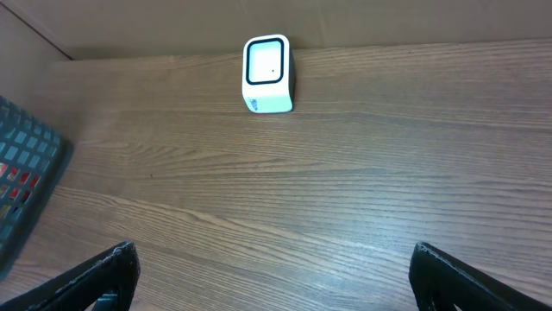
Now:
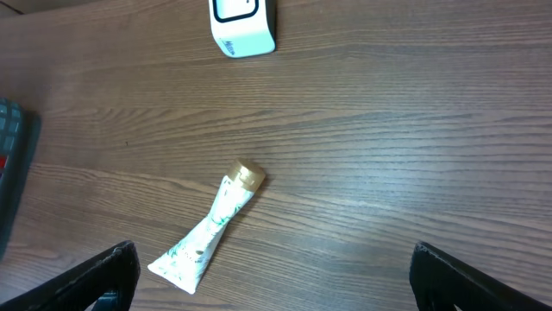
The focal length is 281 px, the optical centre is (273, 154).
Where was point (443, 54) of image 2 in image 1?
[428, 127]
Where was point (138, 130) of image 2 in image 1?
[163, 165]
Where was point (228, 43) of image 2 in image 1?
[253, 101]
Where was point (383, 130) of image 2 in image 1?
[378, 183]
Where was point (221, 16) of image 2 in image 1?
[251, 80]
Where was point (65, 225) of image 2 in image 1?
[78, 247]
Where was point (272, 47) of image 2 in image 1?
[290, 108]
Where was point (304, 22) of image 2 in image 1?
[317, 92]
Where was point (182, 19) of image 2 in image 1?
[215, 78]
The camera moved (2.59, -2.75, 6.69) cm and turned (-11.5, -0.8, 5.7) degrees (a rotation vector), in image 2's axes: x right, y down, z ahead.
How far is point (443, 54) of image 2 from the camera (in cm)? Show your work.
Same point in image 1: (428, 127)
Lens distortion: small
Corrected for the turn = (428, 127) rotated by (11.5, 0.8, -5.7) degrees = (434, 51)
Parallax in x = 434 - 443 = -9 px, too small to triangulate
Depth by eye ≈ 36.0 cm
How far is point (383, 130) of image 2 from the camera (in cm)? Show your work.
Same point in image 1: (378, 183)
Lens distortion: small
Corrected for the turn = (378, 183) rotated by (11.5, 0.8, -5.7) degrees = (382, 116)
Parallax in y = 116 - 130 = -14 px
Pixels from centre = 116 - 154 = -38 px
Depth = (focal length × move down - pixels from centre × move ahead) / parallax = (281 × (-2.75) - (-38) × 6.69) / (-14) = (-772.75 - (-254.22)) / (-14) = -518.53 / (-14) = 37.0 cm
